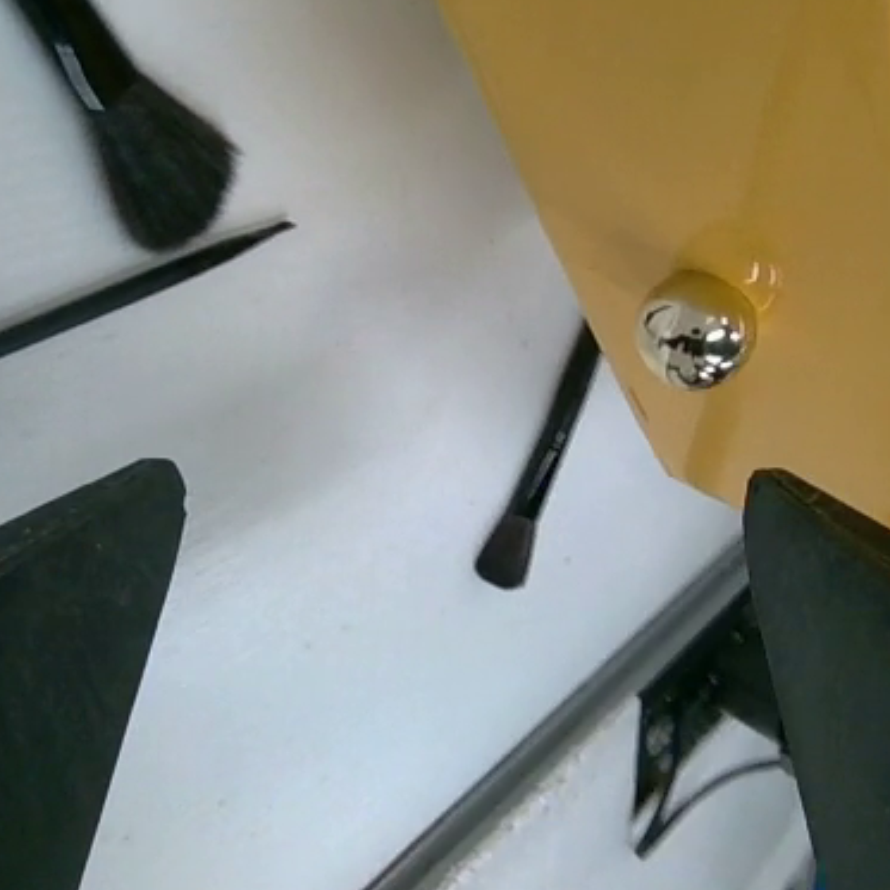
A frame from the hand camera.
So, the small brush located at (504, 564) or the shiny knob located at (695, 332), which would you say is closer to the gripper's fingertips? the shiny knob
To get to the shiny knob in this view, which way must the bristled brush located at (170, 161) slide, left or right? right
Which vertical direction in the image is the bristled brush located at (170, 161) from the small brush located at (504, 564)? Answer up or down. up
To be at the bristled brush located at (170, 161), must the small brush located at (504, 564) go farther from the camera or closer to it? closer
